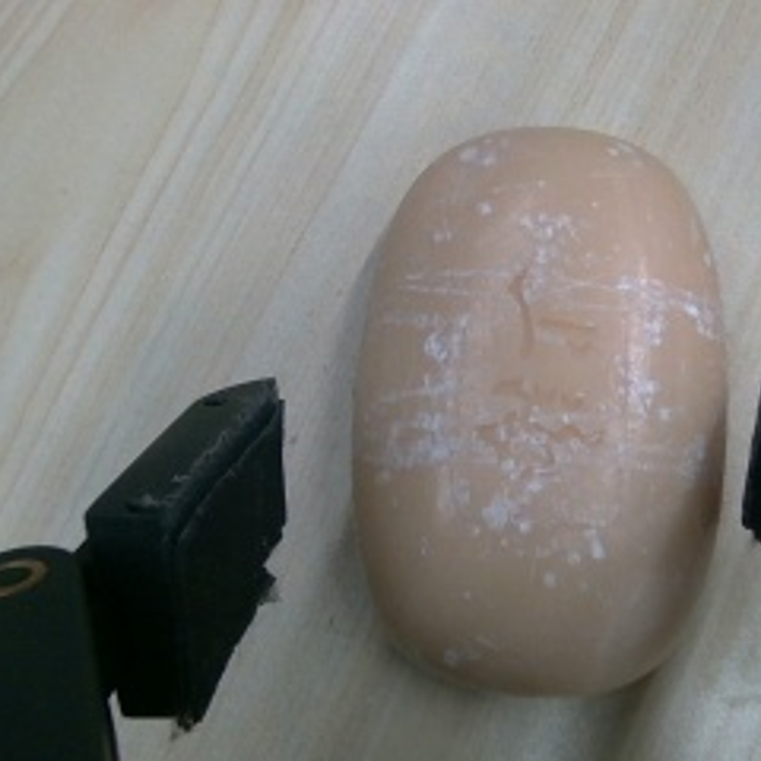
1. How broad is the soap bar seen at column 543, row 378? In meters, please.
I'd put it at 0.056 m.
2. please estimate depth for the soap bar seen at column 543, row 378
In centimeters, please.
Somewhere near 9.9 cm.
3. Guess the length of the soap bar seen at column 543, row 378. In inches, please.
Looks like 3.5 in.
